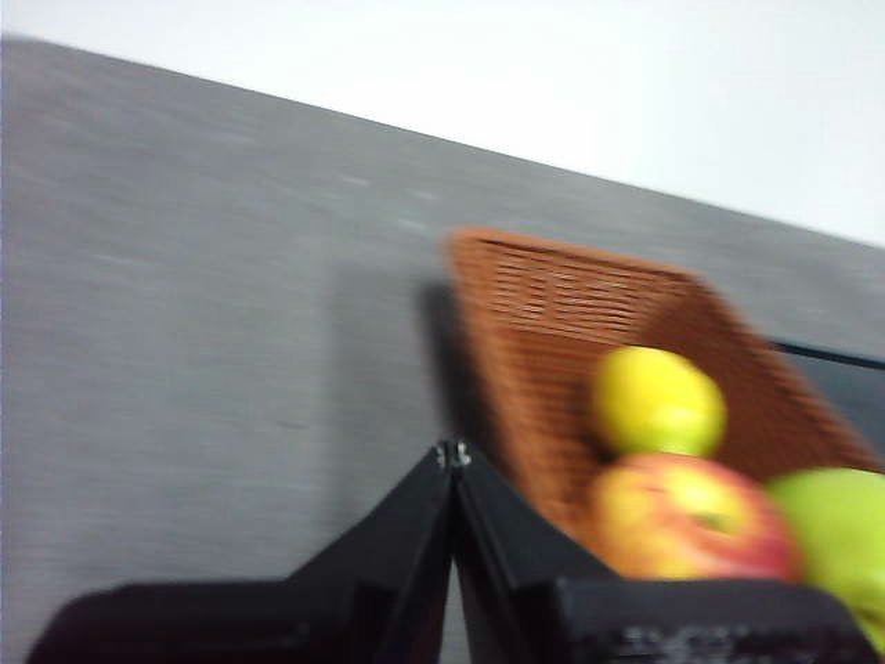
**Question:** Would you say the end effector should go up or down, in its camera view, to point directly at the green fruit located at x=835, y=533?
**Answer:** Down.

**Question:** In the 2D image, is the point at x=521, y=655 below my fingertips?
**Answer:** Yes.

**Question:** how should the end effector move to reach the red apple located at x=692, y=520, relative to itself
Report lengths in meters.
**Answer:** 0.08 metres to the right; 0.07 metres down; 0.07 metres forward.

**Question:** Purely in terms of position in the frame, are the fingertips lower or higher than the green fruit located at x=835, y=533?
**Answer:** Higher.

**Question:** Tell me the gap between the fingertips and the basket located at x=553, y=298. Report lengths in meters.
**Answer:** 0.30 metres.

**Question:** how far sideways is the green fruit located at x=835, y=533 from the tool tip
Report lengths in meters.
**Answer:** 0.14 metres to the right.

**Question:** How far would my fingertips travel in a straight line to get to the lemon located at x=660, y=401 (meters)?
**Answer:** 0.19 metres.

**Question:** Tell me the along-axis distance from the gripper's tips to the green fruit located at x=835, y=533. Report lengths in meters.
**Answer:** 0.08 metres.

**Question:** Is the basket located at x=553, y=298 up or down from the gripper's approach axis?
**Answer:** Down.

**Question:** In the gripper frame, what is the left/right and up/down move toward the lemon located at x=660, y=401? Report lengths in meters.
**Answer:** 0.10 metres to the right; 0.06 metres down.

